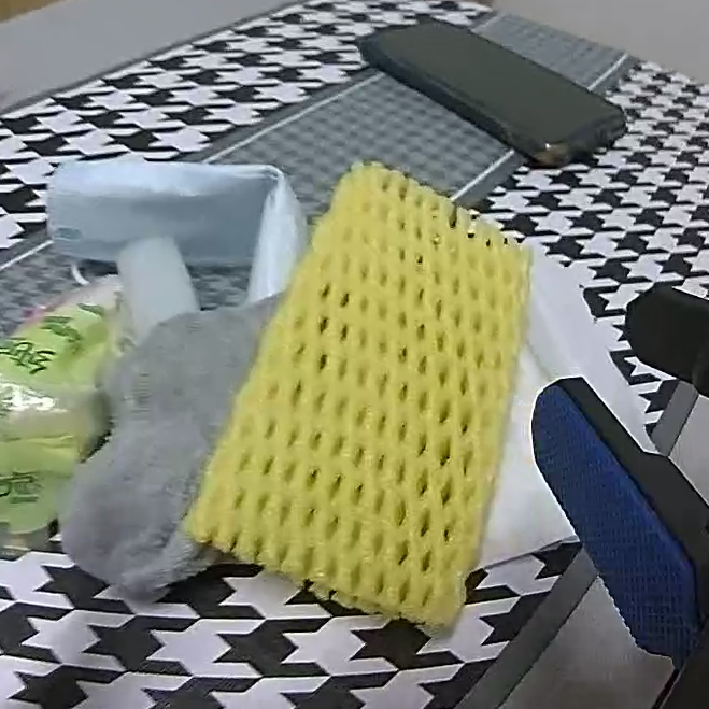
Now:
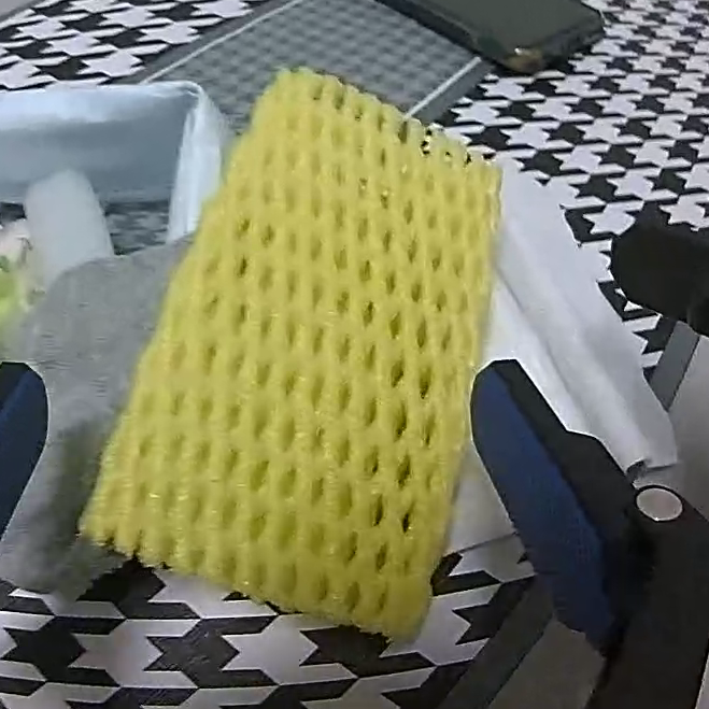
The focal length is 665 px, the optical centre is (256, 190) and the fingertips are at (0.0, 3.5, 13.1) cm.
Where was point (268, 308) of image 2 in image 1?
[344, 357]
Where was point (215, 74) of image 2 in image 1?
[276, 155]
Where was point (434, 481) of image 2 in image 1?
[470, 502]
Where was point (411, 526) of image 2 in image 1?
[451, 537]
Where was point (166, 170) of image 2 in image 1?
[248, 241]
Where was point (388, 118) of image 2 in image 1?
[442, 208]
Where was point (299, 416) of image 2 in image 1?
[367, 443]
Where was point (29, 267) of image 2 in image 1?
[120, 317]
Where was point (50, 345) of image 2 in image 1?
[146, 383]
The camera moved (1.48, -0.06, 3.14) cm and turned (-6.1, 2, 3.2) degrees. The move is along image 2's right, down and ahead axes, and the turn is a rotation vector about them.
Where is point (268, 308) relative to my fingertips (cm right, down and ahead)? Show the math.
In image 1: (344, 357)
Lens distortion: small
With the camera's turn undone = (344, 357) rotated by (6.1, -2, -3.2) degrees = (326, 279)
Parallax in x = 326 - 268 = 58 px
Pixels from centre = 326 - 256 = 70 px
Depth = (focal length * move right - pixels from centre * move ahead) / parallax = (665 * 1.48 - 70 * 3.14) / 58 = (984.2 - 219.8) / 58 = 764.4 / 58 = 13.2 cm
Right of the camera = (x - centre x) * depth / focal length = (268 - 256) * 13.2 / 665 = 0.2 cm
Down from the camera = (y - centre y) * depth / focal length = (308 - 190) * 13.2 / 665 = 2.3 cm
From the fingertips = (right, down, depth) - fingertips = (0.2, 2.3, 13.2) - (0.0, 3.5, 13.1) = (0.2, -1.2, 0.1) cm
Between the fingers? maybe
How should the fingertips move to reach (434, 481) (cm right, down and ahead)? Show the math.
In image 1: (470, 502)
Lens distortion: too large to triangulate
Depth by eye: about 11.7 cm
Right of the camera: about 3.4 cm
Down from the camera: about 5.6 cm
From the fingertips = (right, down, depth) - fingertips = (3.4, 5.6, 11.7) - (0.0, 3.5, 13.1) = (3.4, 2.1, -1.4) cm
Between the fingers? maybe
